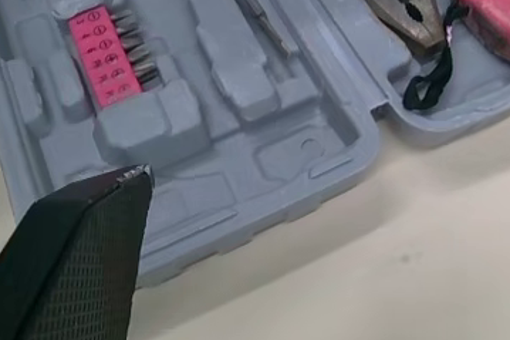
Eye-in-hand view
Which way along the image's horizontal axis does the grey tool case @ (x=252, y=134) need to go to meet the pink perforated handle? Reply with left or right.
=> Left.
In the camera image, is the grey tool case @ (x=252, y=134) up or down from the pink perforated handle?
=> Down.
With the gripper camera view in mind, would the pink perforated handle be narrower than 3.5 cm? (Y/N)
=> Y.
